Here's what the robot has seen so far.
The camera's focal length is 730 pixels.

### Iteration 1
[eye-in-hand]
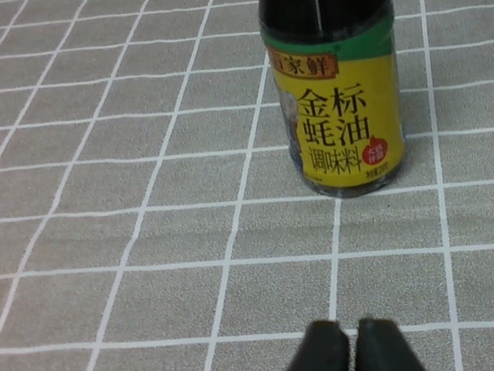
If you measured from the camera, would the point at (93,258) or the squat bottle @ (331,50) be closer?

the squat bottle @ (331,50)

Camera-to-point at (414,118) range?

37.4 cm


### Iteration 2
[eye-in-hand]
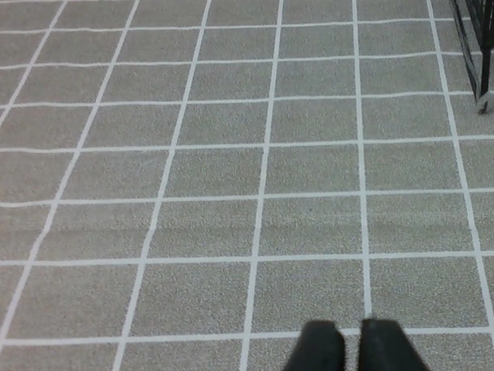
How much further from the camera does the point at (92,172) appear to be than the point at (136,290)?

5.9 cm

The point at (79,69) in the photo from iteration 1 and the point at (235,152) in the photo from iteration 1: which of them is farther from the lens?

the point at (79,69) in the photo from iteration 1

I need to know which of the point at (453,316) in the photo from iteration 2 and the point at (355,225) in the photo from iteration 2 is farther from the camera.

the point at (355,225) in the photo from iteration 2

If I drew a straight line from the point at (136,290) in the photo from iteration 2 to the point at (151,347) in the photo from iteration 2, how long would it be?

3.1 cm

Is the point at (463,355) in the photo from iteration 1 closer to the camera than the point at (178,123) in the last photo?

yes

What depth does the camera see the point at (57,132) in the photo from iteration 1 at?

43.1 cm

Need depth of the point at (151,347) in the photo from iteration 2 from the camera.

29.1 cm

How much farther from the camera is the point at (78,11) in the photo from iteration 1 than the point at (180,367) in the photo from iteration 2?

25.5 cm

